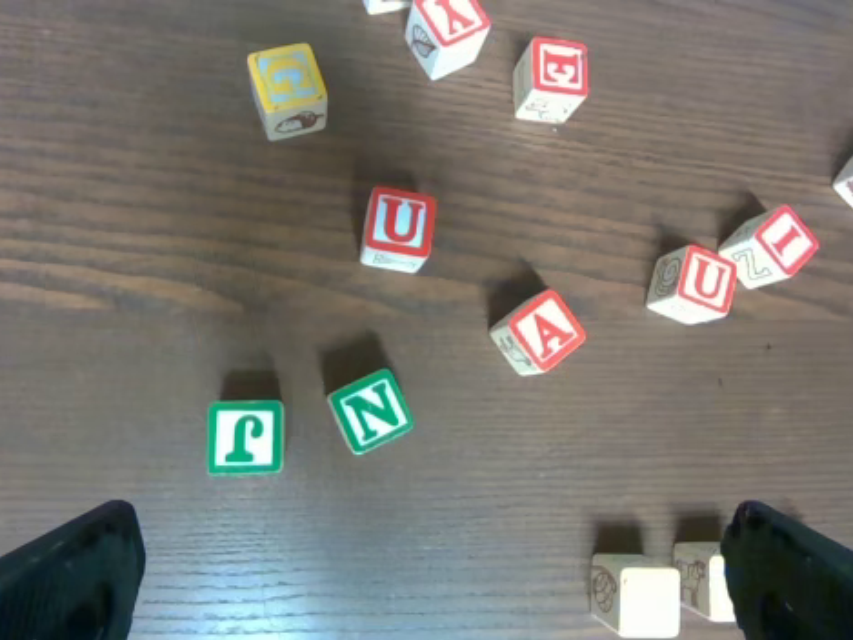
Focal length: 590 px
Which vertical edge of the picture, left or right, is furthest from the green-faced cube seen at 248,426?
Answer:
right
In a horizontally flipped copy of this photo, which side of the green-faced cube seen at 248,426 would the red-lettered cube seen at 539,333 be on: left or right?
Answer:
left
Is it true or false that the red-lettered cube seen at 539,333 lies on the side of the red-bordered cube seen at 401,210 opposite the left?
Answer:
true
Trimming the image upward from its lower edge, which of the red-bordered cube seen at 401,210 or the green-faced cube seen at 248,426 is the last to be trimmed off?
Answer:
the red-bordered cube
